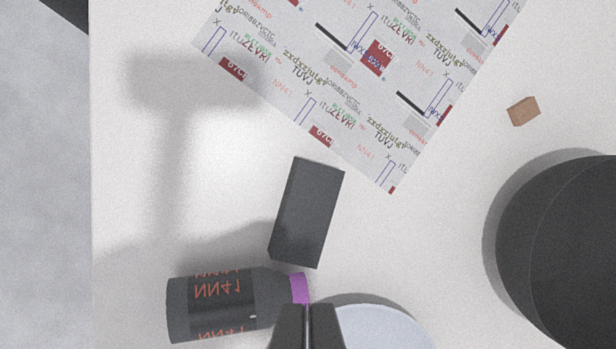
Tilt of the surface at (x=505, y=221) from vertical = 23°
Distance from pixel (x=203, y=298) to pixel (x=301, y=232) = 87mm
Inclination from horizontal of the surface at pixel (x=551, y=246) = 0°
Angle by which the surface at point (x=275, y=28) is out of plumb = 90°
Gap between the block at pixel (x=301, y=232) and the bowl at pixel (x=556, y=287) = 143mm
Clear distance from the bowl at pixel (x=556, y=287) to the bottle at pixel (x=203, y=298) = 163mm
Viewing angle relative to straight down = 13°
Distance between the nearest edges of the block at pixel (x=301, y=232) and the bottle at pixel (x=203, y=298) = 6mm
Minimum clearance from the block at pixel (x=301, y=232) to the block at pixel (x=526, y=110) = 172mm
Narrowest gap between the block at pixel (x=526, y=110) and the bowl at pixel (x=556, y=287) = 45mm
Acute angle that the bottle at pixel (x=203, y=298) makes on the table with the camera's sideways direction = 4°
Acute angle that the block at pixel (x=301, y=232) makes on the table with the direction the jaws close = 73°
